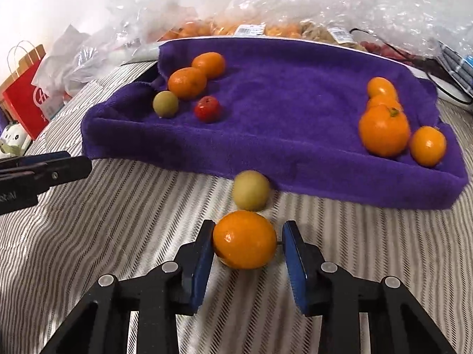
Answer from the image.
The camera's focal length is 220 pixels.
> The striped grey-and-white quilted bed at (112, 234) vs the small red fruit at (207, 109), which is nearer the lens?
the striped grey-and-white quilted bed
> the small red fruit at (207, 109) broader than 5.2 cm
no
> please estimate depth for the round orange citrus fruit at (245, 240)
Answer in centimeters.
around 9.8 cm
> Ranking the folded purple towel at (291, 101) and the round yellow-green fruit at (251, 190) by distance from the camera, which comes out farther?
the folded purple towel
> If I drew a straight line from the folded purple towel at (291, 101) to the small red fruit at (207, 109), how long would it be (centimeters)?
around 8.5 cm
